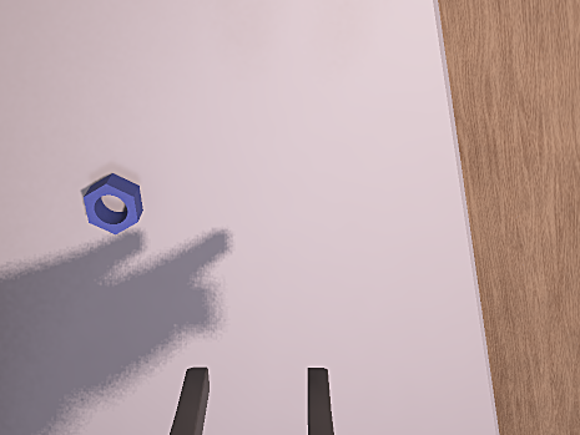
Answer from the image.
The picture puts pixel (364, 390) at a depth of 30.0 cm.
The picture puts the nut at (107, 215) at a depth of 24.9 cm.
The picture puts pixel (550, 413) at a depth of 154.8 cm.
